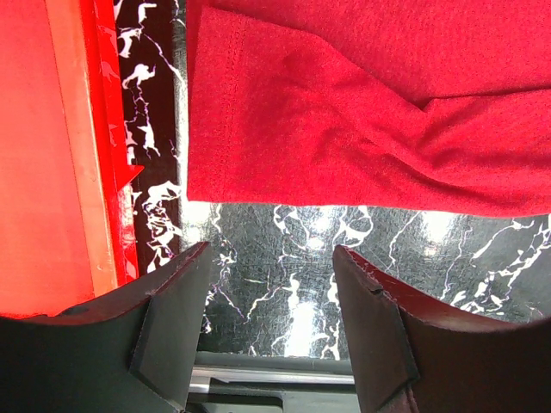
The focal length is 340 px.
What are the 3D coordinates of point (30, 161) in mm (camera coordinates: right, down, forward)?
(-164, -32, 222)

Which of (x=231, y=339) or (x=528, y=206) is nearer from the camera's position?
(x=528, y=206)

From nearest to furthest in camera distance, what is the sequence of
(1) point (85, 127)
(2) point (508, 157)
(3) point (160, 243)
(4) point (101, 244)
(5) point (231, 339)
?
(1) point (85, 127) < (4) point (101, 244) < (2) point (508, 157) < (3) point (160, 243) < (5) point (231, 339)

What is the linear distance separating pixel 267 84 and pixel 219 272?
0.476 feet

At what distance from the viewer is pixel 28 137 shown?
0.216m

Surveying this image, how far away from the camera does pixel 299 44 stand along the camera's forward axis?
18.8 centimetres

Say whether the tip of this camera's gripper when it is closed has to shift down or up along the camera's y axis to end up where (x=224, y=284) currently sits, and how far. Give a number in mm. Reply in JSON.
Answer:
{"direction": "down", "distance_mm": 41}

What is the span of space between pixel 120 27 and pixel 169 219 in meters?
0.126

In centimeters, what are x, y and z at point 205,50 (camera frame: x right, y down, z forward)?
(-4.0, -9.0, 18.8)

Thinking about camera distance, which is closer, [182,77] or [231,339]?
[182,77]

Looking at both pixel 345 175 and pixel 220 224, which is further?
pixel 220 224

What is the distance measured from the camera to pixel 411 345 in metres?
0.069

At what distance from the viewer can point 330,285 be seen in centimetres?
27.2

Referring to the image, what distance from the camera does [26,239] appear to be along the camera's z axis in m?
0.244

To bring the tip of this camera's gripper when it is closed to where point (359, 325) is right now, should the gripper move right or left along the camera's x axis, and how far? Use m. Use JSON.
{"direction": "right", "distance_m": 0.029}

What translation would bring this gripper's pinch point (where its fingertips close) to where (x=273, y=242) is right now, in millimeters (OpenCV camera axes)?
(-1, 5, 106)

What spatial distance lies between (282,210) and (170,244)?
0.089 metres

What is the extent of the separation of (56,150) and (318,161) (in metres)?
0.174

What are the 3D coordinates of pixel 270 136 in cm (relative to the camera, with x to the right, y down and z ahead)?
(-0.4, -4.7, 21.4)

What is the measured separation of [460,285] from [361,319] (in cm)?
21.1

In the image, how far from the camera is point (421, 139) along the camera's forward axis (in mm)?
213

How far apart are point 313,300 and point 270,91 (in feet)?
0.553

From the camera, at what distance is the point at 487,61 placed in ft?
0.668

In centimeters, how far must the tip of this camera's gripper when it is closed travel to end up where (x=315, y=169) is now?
9.1

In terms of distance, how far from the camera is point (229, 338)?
0.293 m

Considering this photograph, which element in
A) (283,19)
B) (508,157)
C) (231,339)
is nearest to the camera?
(283,19)

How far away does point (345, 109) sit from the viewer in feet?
0.635
